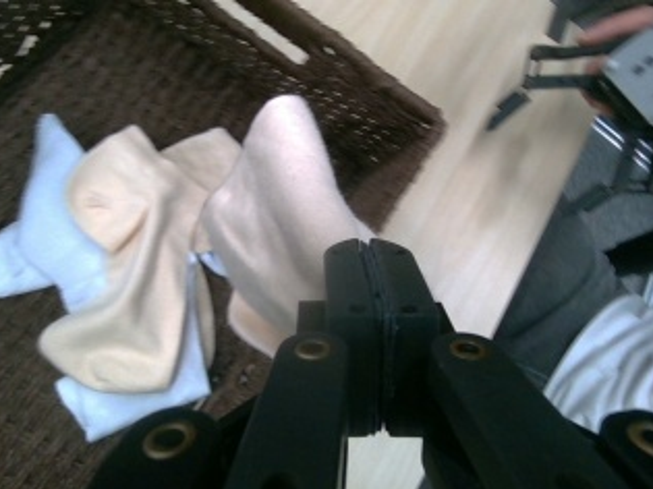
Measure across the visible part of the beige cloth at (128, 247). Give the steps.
Real span ≈ 15.6 cm
Edges: (101, 390), (149, 144)
Apparent span = sqrt((149 - 101)^2 + (390 - 144)^2) = 251 px
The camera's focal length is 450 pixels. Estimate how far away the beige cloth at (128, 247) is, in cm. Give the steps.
Distance from the camera = focal length * real span / apparent span = 450 * 15.6 / 251 = 28.0 cm
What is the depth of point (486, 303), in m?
0.40
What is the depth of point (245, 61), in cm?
32.3
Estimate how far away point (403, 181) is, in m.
0.26
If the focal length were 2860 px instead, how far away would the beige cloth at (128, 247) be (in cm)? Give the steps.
Distance from the camera = focal length * real span / apparent span = 2860 * 15.6 / 251 = 177.8 cm
